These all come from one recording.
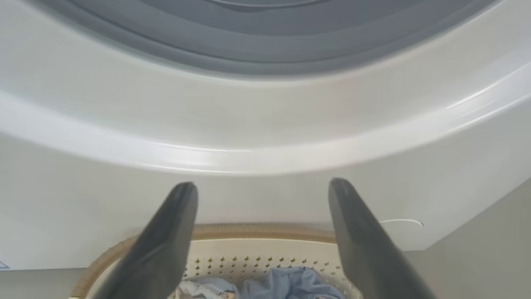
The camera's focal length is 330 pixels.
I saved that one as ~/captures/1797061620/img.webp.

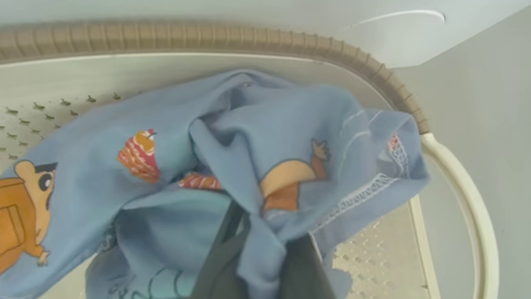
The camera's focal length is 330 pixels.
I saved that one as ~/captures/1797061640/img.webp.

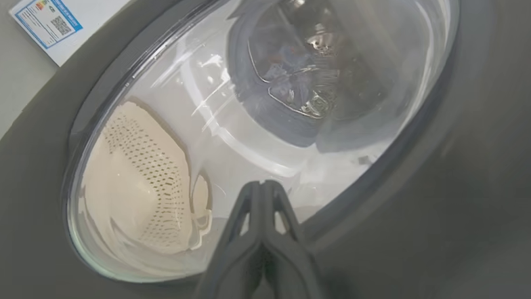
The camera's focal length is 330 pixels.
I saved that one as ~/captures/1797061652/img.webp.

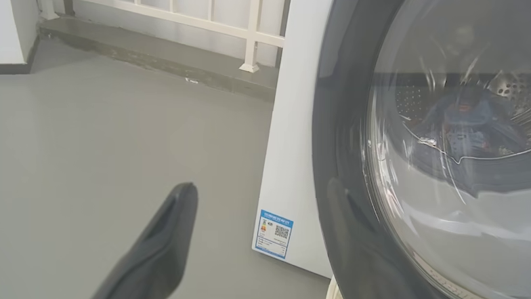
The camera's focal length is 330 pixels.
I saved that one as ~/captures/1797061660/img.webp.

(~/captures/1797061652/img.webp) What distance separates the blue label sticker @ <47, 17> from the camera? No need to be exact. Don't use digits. fifty-two centimetres
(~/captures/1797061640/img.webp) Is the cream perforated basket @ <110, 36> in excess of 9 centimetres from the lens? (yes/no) yes
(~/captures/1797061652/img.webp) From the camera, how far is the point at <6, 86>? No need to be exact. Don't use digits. fifty-two centimetres
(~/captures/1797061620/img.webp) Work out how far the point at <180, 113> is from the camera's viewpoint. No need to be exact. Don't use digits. twenty-three centimetres
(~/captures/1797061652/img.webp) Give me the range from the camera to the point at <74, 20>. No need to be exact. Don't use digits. fifty-one centimetres
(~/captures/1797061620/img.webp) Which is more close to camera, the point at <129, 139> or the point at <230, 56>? the point at <230, 56>
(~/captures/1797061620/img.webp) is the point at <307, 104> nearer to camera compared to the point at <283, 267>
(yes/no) yes
